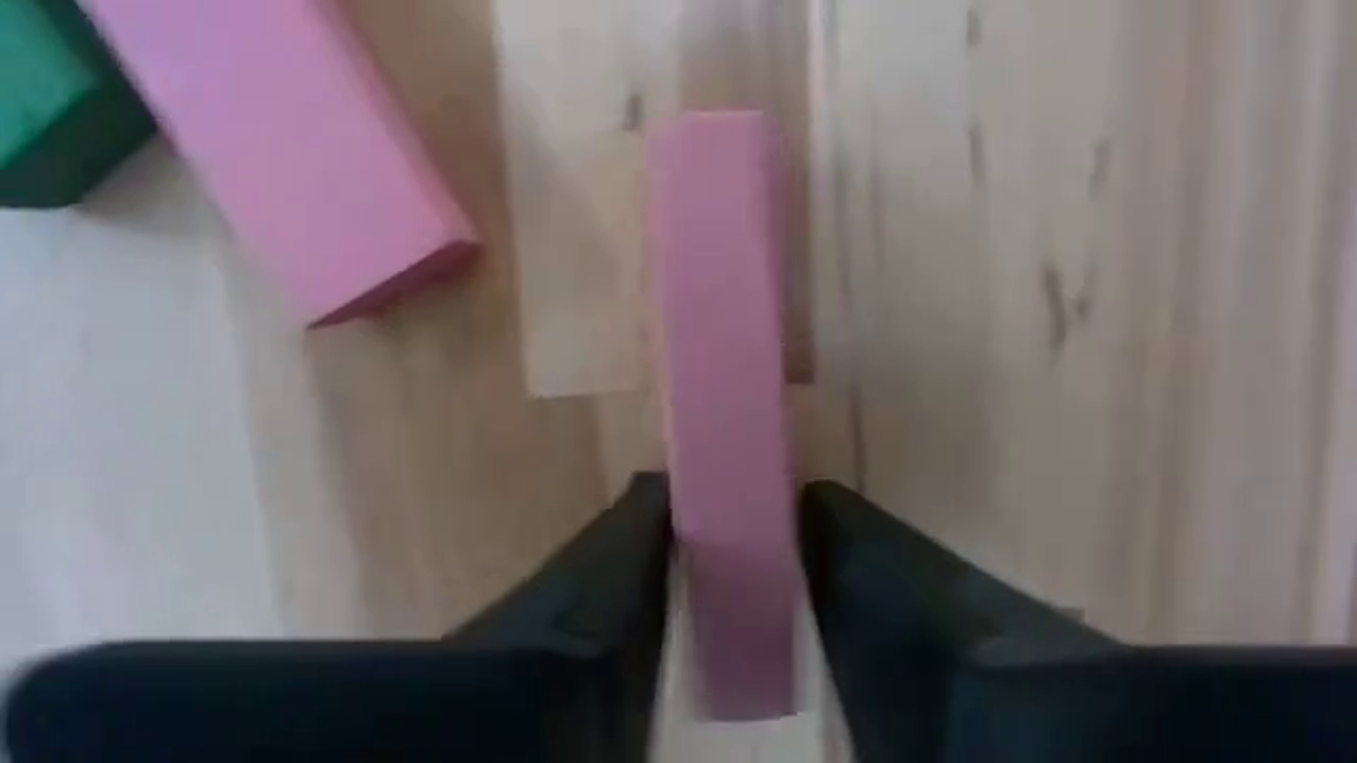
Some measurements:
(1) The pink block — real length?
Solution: Approx. 71mm
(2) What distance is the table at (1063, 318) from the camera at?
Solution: Approx. 95mm
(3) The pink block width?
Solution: Approx. 14mm
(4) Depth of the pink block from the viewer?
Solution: Approx. 77mm
